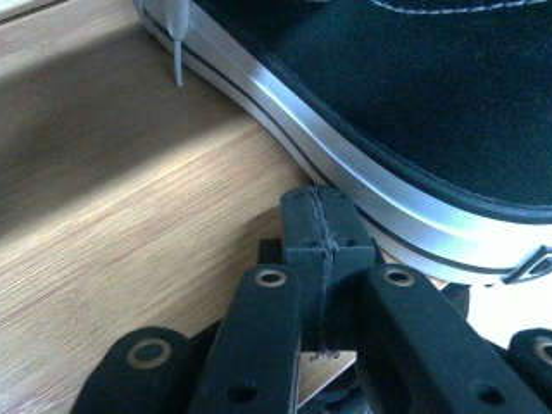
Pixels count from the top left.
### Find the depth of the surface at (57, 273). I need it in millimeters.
around 111 millimeters

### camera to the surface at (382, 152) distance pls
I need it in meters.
around 0.097 meters

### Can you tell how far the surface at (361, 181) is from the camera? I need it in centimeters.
around 9.2 centimeters

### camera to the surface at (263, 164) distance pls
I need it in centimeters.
around 12.9 centimeters

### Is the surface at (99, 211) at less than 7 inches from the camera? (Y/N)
Y

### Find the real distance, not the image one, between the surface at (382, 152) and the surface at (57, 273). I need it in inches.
around 3.9 inches

